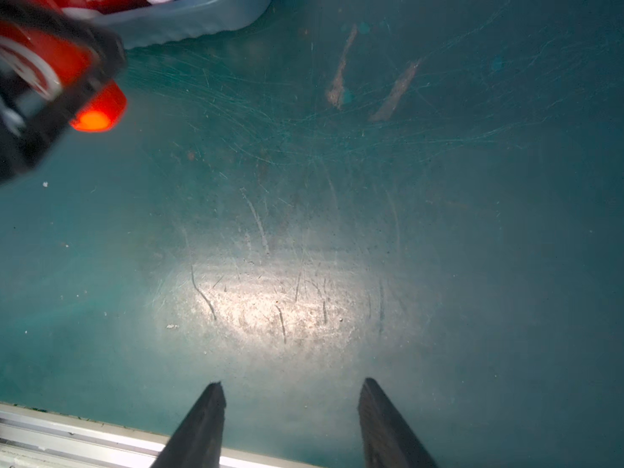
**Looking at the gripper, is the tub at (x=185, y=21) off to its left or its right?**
Left

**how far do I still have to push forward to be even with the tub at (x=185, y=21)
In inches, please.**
7.0 in

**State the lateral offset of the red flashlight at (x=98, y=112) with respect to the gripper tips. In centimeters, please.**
10.7 cm left

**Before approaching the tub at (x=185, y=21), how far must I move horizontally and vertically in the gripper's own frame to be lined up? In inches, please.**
2.9 in left and 5.1 in up

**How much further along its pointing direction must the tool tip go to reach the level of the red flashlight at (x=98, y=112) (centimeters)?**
10.7 cm

